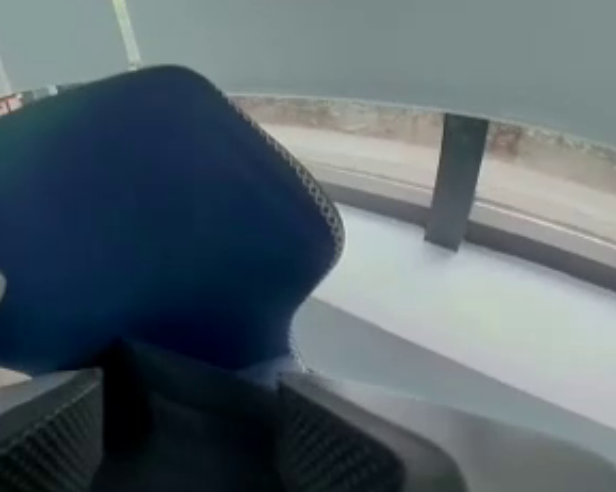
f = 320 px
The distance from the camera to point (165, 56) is 67.3cm.
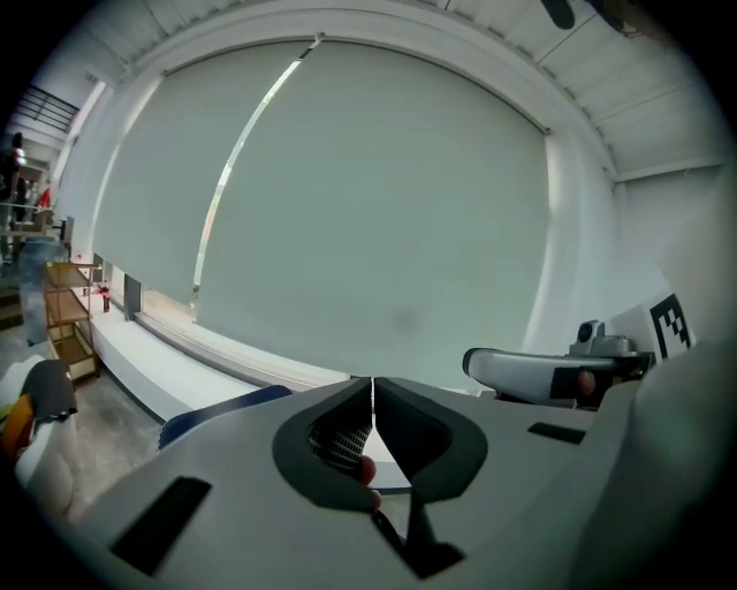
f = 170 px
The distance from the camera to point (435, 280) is 69.0cm.
